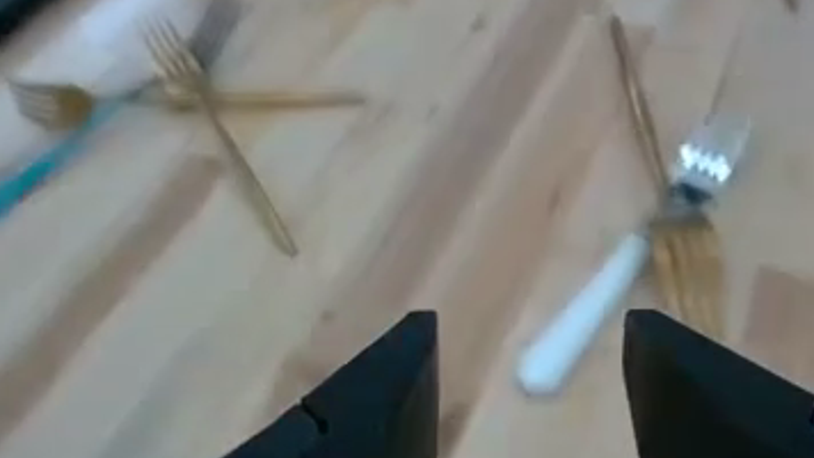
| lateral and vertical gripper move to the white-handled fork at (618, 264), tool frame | Right 2.3 inches; down 3.1 inches. |
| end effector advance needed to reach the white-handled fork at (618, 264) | 8.2 inches. |
